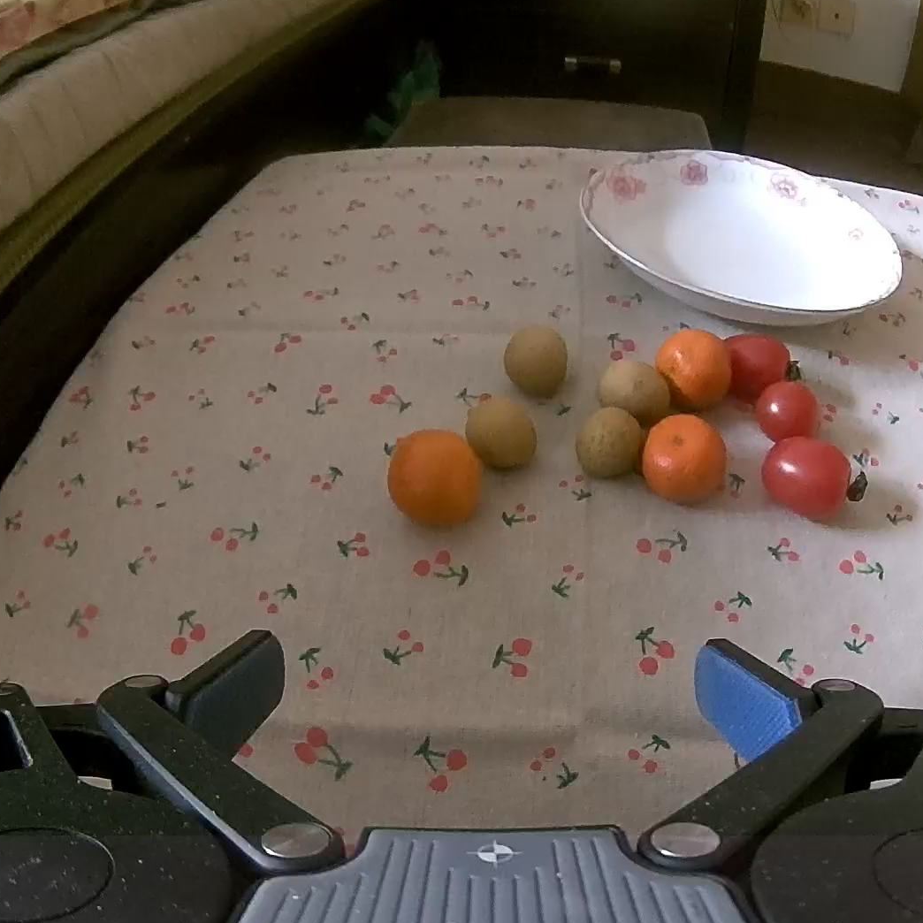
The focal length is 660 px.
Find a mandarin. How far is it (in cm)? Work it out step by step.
Pixel: (434, 471)
Opposite edges: (429, 525), (438, 429)
Span in pixels = √((438 − 429)² + (525 − 429)²) = 96 px
Actual span ≈ 3.4 cm
Depth = focal length × actual span ÷ span in pixels = 660 × 3.4 ÷ 96 = 23.4 cm
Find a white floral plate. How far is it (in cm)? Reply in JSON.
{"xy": [749, 240], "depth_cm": 36.3}
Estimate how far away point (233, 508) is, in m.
0.250
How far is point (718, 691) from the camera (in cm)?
12.4
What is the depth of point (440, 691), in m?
0.206
